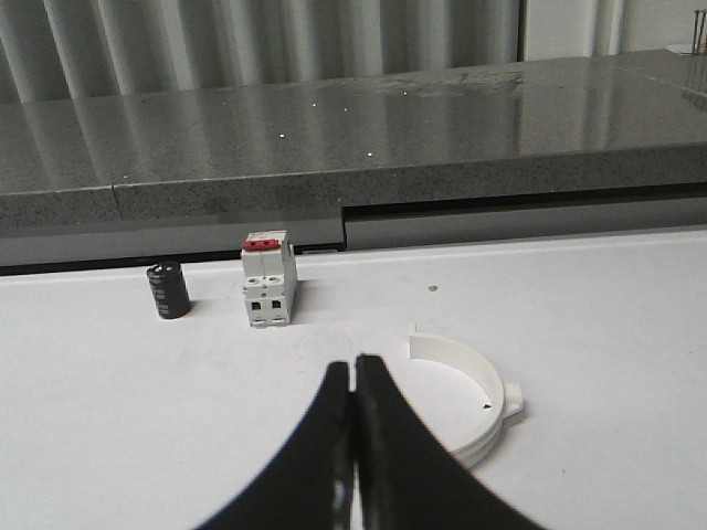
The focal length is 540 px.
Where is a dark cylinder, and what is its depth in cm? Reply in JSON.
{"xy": [170, 295], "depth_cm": 49.4}
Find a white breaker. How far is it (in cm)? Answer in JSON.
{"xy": [268, 254], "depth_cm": 46.3}
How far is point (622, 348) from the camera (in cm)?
41.1
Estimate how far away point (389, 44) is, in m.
1.044
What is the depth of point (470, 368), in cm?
39.4
